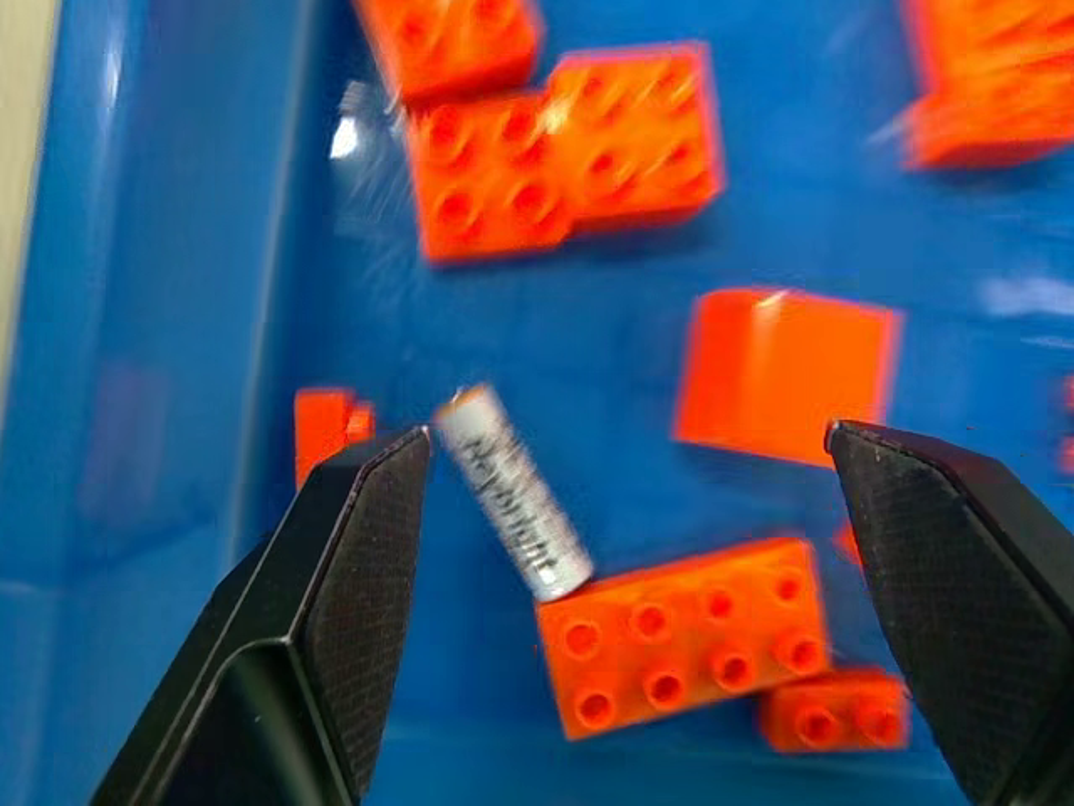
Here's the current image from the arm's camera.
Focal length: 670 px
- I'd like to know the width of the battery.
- 13 mm
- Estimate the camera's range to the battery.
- 128 mm
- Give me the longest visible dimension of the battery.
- 44 mm
